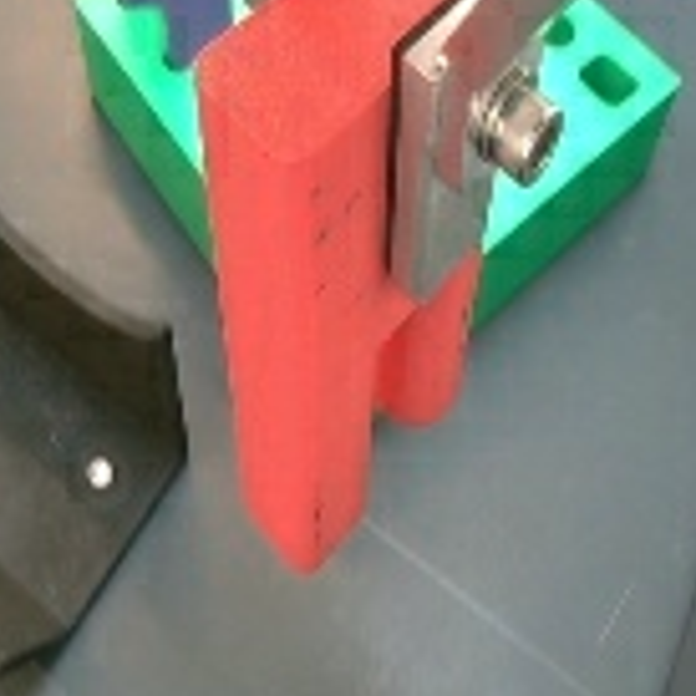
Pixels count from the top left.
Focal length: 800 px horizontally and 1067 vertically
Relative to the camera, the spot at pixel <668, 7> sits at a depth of 527 mm.
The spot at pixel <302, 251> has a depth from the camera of 122 mm.
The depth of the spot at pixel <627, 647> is 330 mm.
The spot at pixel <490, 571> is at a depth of 341 mm.
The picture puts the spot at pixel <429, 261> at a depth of 136 mm.
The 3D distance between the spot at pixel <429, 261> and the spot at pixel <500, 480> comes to 239 mm.
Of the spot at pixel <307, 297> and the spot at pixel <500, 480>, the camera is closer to the spot at pixel <307, 297>.
